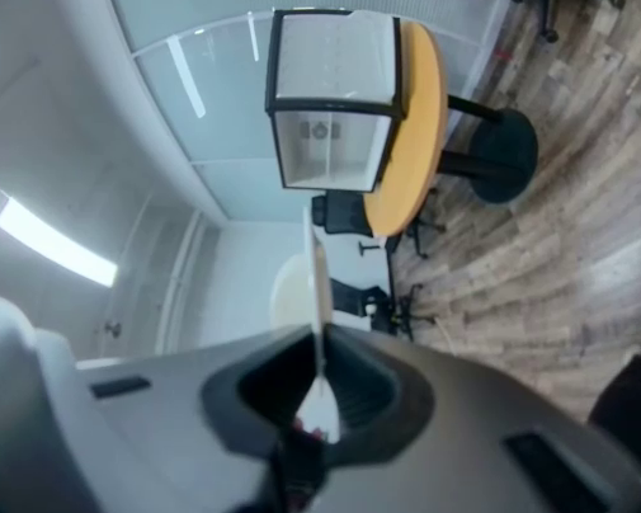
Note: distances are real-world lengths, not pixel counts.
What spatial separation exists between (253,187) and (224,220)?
3.112 feet

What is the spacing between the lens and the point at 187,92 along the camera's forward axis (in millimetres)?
880

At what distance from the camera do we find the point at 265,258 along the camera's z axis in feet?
7.991

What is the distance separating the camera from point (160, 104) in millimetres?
928

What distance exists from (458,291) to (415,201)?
1064mm

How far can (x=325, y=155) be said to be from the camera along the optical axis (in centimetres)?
90.2

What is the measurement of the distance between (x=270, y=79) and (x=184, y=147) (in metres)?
1.482

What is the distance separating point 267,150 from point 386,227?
123.8 centimetres

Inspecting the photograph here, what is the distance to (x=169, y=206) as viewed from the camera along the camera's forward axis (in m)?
2.203

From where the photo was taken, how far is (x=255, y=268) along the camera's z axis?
240.0cm

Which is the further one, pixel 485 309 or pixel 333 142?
pixel 485 309

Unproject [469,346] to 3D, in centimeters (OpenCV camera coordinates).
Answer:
(97.1, 61.7, 103.8)

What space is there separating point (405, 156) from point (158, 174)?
2.456m

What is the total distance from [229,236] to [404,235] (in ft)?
7.655

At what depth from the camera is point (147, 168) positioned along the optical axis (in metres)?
1.531

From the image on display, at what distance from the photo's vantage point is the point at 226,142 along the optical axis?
1329 mm

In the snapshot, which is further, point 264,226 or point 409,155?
point 264,226

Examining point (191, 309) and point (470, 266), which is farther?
point (191, 309)

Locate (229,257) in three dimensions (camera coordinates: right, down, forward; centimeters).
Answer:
(-125.1, 2.7, 247.7)

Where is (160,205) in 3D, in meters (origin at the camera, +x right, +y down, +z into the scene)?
(-2.279, -0.672, 2.176)

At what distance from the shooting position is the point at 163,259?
2.241m

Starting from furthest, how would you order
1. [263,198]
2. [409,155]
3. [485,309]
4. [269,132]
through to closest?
[263,198], [269,132], [485,309], [409,155]

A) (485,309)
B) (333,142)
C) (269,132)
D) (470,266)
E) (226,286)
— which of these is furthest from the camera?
(226,286)
